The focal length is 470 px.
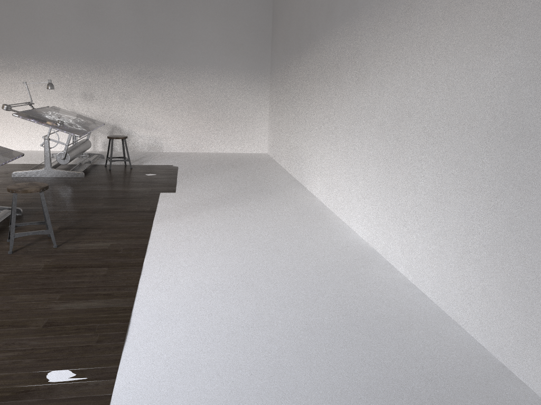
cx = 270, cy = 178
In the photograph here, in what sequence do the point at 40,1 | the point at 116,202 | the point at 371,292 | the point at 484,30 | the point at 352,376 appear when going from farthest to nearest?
1. the point at 40,1
2. the point at 116,202
3. the point at 371,292
4. the point at 484,30
5. the point at 352,376

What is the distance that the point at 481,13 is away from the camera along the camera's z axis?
2729mm

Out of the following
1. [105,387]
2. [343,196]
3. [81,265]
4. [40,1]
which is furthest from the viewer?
[40,1]

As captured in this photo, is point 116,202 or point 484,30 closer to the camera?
point 484,30

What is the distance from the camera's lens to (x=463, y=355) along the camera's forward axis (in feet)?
8.53

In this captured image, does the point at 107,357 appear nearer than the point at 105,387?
No

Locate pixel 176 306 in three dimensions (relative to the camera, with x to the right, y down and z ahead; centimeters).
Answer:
(-61, 83, 304)

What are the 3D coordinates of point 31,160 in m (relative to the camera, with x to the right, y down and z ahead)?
(-4.13, -0.31, 8.09)

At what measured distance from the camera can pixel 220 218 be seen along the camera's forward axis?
16.5ft

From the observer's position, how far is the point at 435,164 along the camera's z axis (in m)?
3.22

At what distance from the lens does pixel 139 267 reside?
3642mm

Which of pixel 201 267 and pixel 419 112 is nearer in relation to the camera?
pixel 419 112

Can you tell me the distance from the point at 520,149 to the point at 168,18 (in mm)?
7984

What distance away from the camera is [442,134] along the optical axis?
3.13 meters

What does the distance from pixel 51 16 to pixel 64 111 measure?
195 cm

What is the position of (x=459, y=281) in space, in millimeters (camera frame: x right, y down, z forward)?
(1187, 651, 2932)

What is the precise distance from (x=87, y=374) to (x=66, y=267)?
57.9 inches

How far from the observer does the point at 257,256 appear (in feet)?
13.1

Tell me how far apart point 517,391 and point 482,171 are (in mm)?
1164

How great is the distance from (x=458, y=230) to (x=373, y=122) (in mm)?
1601

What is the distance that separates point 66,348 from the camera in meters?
2.52

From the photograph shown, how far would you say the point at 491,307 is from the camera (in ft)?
8.62
